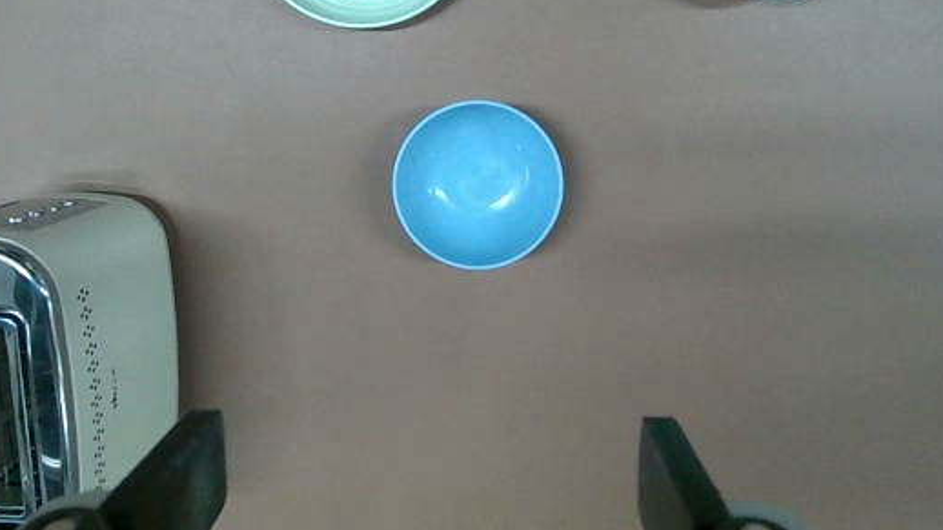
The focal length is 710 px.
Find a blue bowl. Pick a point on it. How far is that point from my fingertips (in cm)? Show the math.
Where the fingertips would meet: at (432, 455), depth ≈ 16.4 cm
Blue bowl: at (477, 184), depth ≈ 60.1 cm
Ahead = object depth − fingertip depth = 60.1 − 16.4 = 43.7 cm
Right of the fingertips ≈ 1.1 cm
Down from the fingertips ≈ -6.5 cm
Straight-line distance = √(ahead² + right² + down²) = √(43.7² + 1.1² + (-6.5)²) = 44.2 cm
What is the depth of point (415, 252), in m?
0.624
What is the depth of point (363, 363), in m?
0.642
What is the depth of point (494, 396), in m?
0.642
